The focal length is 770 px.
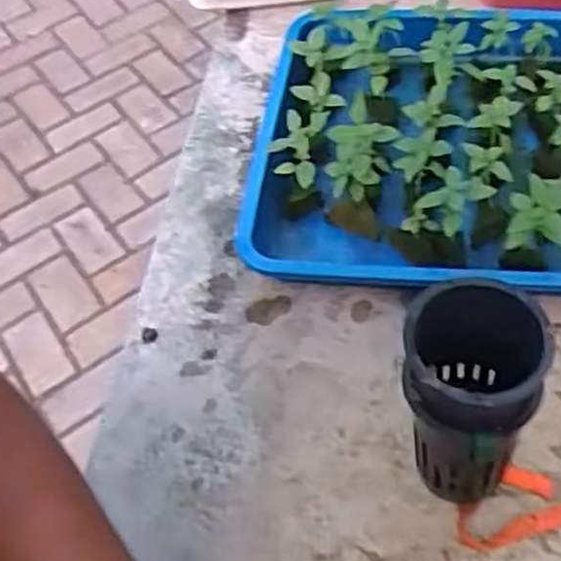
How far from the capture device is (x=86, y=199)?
196.3 centimetres

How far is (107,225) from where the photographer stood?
6.238 feet

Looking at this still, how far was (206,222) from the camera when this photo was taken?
25.63 inches

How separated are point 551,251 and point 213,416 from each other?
28.1cm

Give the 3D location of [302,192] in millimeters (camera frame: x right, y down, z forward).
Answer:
(19, -73, 637)

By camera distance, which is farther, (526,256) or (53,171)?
(53,171)

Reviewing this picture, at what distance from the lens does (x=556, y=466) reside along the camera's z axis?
1.609 feet

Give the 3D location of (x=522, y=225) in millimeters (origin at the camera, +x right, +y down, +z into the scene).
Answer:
(168, -38, 518)

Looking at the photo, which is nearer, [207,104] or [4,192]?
[207,104]

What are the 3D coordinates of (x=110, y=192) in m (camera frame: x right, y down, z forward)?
(-0.410, -0.222, 1.971)

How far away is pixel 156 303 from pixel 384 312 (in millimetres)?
176

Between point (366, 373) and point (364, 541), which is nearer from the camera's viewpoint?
point (364, 541)

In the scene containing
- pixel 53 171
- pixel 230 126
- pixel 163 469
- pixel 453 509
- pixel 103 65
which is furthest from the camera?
pixel 103 65

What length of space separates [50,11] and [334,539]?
7.554ft

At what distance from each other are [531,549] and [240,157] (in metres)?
0.404

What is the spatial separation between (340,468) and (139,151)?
1.626m

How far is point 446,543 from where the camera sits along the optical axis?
1.558 feet

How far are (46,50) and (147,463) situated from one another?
2061mm

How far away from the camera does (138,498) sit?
0.529 m

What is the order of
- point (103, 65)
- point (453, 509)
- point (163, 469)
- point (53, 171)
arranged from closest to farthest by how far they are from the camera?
point (453, 509) < point (163, 469) < point (53, 171) < point (103, 65)

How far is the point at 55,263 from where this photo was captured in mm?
1855

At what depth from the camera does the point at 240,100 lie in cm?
73.5

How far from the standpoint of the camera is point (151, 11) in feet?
7.873
